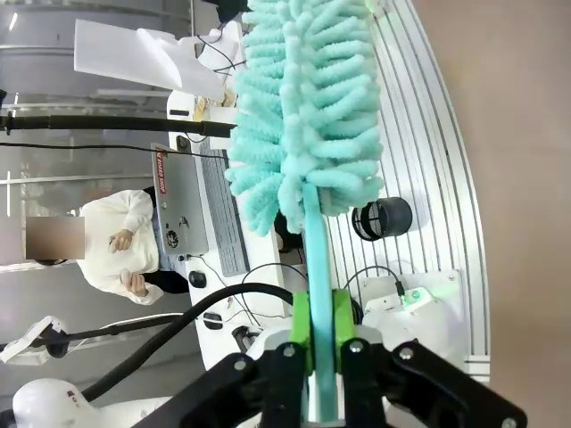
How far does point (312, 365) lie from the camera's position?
121 millimetres

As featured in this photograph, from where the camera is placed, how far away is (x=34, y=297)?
160.9cm

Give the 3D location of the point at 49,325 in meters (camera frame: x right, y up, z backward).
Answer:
(-0.702, -0.312, -0.787)

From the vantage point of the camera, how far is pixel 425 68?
1.758 ft

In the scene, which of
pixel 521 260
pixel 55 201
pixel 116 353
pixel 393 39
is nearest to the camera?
pixel 521 260

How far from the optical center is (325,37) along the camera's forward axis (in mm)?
154

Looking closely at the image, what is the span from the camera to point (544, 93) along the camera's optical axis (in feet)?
0.919

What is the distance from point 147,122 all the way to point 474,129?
1.422ft

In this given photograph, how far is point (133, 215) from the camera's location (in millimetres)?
1336

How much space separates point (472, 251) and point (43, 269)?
2202mm

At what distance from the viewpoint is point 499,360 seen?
0.358 metres

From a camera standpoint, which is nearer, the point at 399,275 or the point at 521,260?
the point at 521,260

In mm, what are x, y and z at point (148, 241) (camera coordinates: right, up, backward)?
(-593, -82, -1397)

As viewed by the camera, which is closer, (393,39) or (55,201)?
(393,39)

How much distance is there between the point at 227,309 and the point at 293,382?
0.818m

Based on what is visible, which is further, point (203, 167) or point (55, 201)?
point (55, 201)

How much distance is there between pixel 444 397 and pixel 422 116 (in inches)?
23.14

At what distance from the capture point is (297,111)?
0.493 feet

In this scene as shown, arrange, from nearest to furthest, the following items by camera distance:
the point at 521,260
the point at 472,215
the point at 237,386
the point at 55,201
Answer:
the point at 237,386 < the point at 521,260 < the point at 472,215 < the point at 55,201

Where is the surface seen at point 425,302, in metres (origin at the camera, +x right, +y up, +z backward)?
(0.220, -0.120, -0.447)

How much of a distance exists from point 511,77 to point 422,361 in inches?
16.11

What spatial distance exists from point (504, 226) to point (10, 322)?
2354 mm

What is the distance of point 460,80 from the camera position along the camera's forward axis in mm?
376
